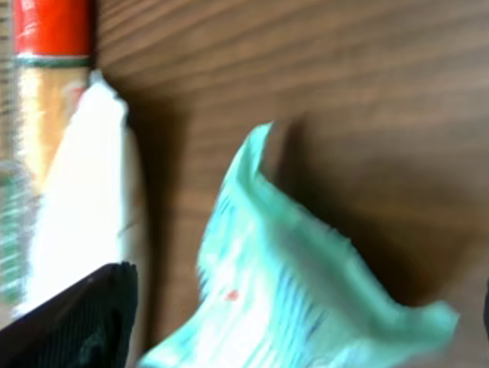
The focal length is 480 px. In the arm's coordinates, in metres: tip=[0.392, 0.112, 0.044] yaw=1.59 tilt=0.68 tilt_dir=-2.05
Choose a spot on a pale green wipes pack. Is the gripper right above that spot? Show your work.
Pale green wipes pack: pixel (297, 322)
Spot straight below the gripper: (420, 218)
Offset right in the image ≈ -0.017 m
Offset up in the image ≈ -0.021 m
Image right, in the arm's axes = (cos(yaw), sin(yaw)) = (cos(1.59), sin(1.59)) = (-0.019, 1.000)
Image up, in the arm's axes = (-sin(yaw), cos(yaw)) = (-1.000, -0.019)
Move = offset right * image right + offset up * image up = -0.017 * (-0.019, 1.000) + (-0.021) * (-1.000, -0.019) = (0.021, -0.017) m
Target = tip + move = (0.392, 0.112) + (0.021, -0.017) = (0.413, 0.095) m
Length of the move = sqrt(0.021^2 + (-0.017)^2) = 0.027 m
Lined up (within 0.02 m)? 0.027 >= 0.02, so no
